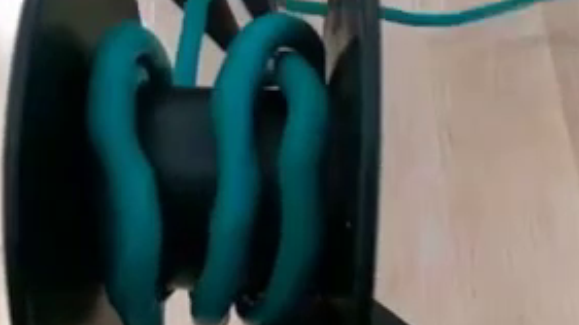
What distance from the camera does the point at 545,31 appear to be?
257 mm

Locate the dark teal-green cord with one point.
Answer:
(235, 167)

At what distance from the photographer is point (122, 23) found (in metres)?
0.106

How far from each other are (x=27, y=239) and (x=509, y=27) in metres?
0.224

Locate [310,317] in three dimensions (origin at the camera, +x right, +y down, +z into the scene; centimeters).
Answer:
(0.3, 2.1, 8.7)

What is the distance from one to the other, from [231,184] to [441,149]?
0.175 m

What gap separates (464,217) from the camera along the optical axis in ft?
0.797

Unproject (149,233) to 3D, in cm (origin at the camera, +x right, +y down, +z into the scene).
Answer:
(-2.0, 1.0, 9.3)

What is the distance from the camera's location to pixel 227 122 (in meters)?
0.096

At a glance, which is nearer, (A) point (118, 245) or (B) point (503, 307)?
(A) point (118, 245)

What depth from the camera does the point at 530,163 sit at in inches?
9.48

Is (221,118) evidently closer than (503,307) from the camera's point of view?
Yes

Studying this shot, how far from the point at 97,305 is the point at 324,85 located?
0.049m

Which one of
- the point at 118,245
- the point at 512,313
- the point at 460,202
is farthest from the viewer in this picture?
the point at 460,202

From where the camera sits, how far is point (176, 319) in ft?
0.904

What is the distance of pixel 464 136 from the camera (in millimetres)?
254

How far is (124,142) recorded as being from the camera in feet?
0.314
